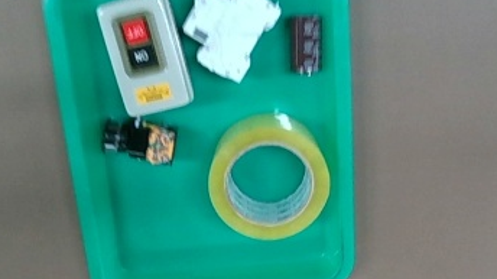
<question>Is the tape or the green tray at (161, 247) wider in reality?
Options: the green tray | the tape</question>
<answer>the green tray</answer>
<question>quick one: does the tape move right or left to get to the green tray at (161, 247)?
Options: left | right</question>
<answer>left</answer>
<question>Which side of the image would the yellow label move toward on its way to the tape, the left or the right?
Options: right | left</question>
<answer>right</answer>
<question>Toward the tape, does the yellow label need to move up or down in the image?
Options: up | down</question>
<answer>down</answer>
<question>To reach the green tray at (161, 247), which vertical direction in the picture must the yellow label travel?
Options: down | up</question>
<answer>down</answer>
